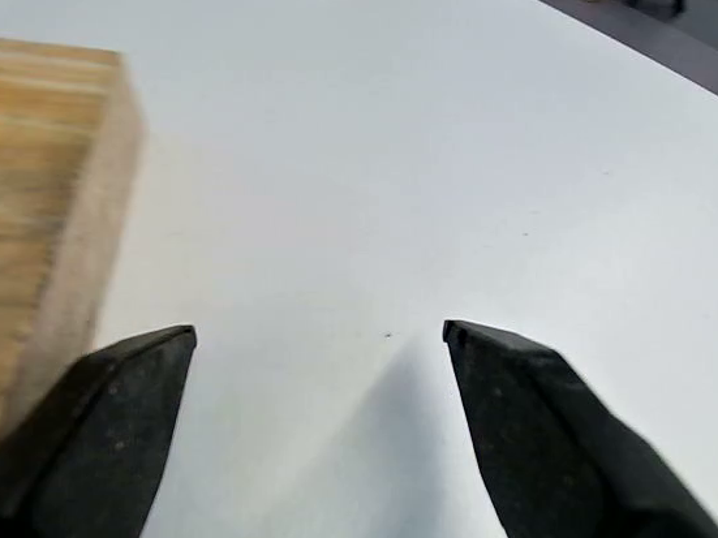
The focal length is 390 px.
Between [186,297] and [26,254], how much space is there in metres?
0.040

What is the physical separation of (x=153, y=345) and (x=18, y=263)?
4.4cm

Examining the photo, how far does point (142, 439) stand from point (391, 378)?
6.8 cm

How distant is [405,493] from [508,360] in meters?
0.050

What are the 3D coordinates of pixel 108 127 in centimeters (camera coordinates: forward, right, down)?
(12.0, -7.7, -4.4)

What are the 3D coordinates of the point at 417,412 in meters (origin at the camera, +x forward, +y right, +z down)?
(0.112, 0.017, 0.041)

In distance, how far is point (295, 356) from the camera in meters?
0.114

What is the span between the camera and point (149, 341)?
0.248 feet

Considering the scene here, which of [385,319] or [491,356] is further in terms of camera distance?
[385,319]

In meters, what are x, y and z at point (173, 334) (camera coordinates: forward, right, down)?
(0.083, -0.040, 0.014)

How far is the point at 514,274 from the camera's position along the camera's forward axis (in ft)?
0.496

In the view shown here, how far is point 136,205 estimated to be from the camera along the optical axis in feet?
0.437

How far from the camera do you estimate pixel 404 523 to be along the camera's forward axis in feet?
0.311

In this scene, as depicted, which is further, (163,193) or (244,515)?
(163,193)

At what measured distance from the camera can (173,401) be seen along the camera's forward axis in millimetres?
81

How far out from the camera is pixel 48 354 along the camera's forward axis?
0.085 m

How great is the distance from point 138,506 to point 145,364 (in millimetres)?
26

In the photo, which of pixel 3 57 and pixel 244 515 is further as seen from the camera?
pixel 3 57

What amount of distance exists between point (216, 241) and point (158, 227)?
20 mm

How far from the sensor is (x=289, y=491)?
0.093 meters

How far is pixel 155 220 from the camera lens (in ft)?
0.429
